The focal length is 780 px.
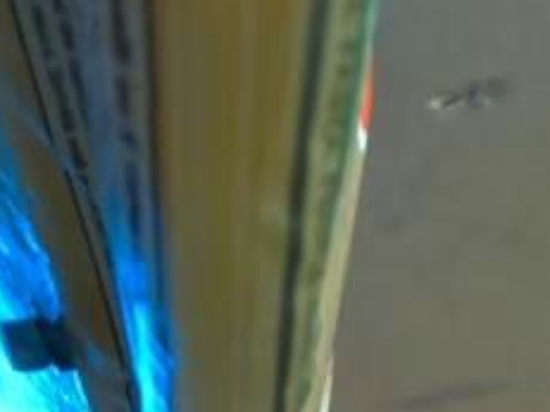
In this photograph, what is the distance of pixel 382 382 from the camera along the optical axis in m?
0.257

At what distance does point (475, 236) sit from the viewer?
224mm

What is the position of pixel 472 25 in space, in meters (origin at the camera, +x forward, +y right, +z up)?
(0.194, 0.048, 0.044)

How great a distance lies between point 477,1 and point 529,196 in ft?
0.184

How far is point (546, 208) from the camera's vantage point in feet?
0.706

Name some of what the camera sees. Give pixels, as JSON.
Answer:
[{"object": "flat packet", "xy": [220, 163]}]

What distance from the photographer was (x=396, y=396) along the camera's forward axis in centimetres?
25.9

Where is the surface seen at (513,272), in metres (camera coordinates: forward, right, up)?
(0.227, 0.069, -0.019)

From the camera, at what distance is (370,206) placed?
225 millimetres

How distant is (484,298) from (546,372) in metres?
0.034

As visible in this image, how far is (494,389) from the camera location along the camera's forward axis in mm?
249

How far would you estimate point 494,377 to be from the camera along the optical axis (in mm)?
247

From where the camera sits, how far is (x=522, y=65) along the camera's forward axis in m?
0.197

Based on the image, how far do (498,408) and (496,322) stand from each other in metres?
0.035
